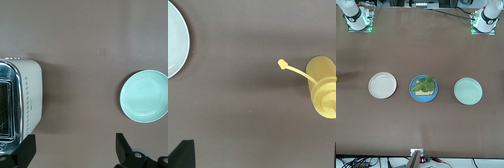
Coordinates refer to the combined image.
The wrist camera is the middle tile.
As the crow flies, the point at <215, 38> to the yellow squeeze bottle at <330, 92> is 11.2 inches.
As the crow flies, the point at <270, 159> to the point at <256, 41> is 11.8 inches.
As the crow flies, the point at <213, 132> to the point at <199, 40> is 8.9 inches.
